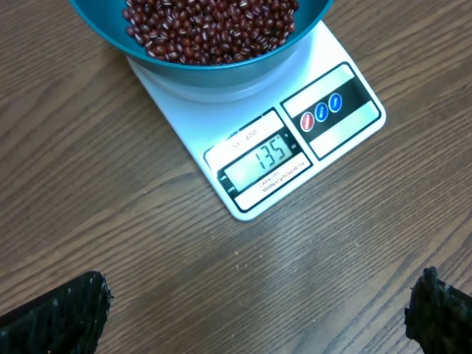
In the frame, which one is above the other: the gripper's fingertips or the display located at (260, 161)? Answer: the display located at (260, 161)
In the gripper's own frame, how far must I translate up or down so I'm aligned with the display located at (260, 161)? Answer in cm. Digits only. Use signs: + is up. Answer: -2.5
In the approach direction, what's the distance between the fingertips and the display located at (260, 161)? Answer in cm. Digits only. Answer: 15.6
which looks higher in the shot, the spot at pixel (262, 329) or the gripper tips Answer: the gripper tips
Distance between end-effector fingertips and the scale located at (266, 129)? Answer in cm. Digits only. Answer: 16.9
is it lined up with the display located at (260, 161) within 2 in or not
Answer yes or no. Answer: yes
